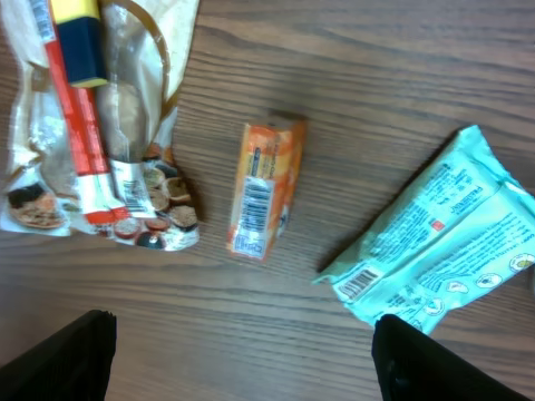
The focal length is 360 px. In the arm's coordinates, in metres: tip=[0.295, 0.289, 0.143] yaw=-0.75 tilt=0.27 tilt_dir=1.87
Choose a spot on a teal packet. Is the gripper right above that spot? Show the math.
Teal packet: pixel (465, 230)
Where the gripper would land: (302, 187)
Offset right in the image ≈ 0.089 m
Offset up in the image ≈ -0.011 m
Image right, in the arm's axes = (cos(yaw), sin(yaw)) = (cos(-0.75), sin(-0.75)) = (0.732, -0.682)
Image up, in the arm's axes = (-sin(yaw), cos(yaw)) = (0.682, 0.732)
Move = offset right × image right + offset up × image up = 0.089 × (0.732, -0.682) + (-0.011) × (0.682, 0.732) = (0.058, -0.069) m
Goal = tip + move = (0.295, 0.289) + (0.058, -0.069) = (0.353, 0.220) m
Distance to move = √(0.058² + (-0.069)²) = 0.090 m
Lined up (within 0.02 m)? 0.090 ≥ 0.02, so no
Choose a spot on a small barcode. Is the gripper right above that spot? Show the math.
Small barcode: pixel (358, 283)
Where the gripper would land: (302, 187)
Offset right in the image ≈ 0.039 m
Offset up in the image ≈ -0.054 m
Image right, in the arm's axes = (cos(yaw), sin(yaw)) = (cos(-0.75), sin(-0.75)) = (0.732, -0.682)
Image up, in the arm's axes = (-sin(yaw), cos(yaw)) = (0.682, 0.732)
Move = offset right × image right + offset up × image up = 0.039 × (0.732, -0.682) + (-0.054) × (0.682, 0.732) = (-0.008, -0.066) m
Goal = tip + move = (0.295, 0.289) + (-0.008, -0.066) = (0.287, 0.223) m
Distance to move = √((-0.008)² + (-0.066)²) = 0.066 m
Lined up (within 0.02 m)? 0.066 ≥ 0.02, so no
